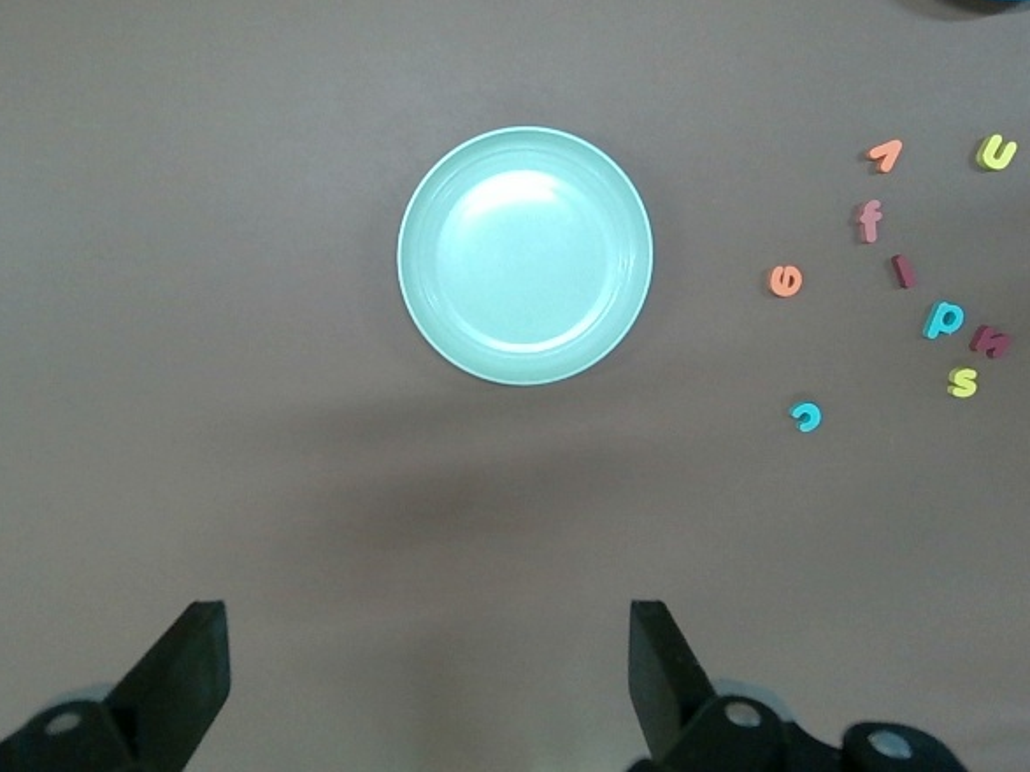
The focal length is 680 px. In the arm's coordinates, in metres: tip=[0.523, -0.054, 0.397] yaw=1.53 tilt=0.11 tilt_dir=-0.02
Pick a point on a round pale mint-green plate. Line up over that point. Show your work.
Round pale mint-green plate: at (525, 237)
Where the gripper would land: (459, 339)
Offset right in the picture ≈ 0.054 m
Offset up in the picture ≈ 0.078 m
Picture right, in the arm's axes = (cos(yaw), sin(yaw)) = (cos(1.53), sin(1.53)) = (0.041, 0.999)
Picture up, in the arm's axes = (-sin(yaw), cos(yaw)) = (-0.999, 0.041)
Move = offset right · picture right + offset up · picture up = 0.054 · (0.041, 0.999) + 0.078 · (-0.999, 0.041) = (-0.076, 0.057) m
New position = tip + move = (0.523, -0.054) + (-0.076, 0.057) = (0.447, 0.003) m
Distance to move = √((-0.076)² + 0.057²) = 0.095 m
Lined up before moving (within 0.02 m)? 0.095 ≥ 0.02, so no
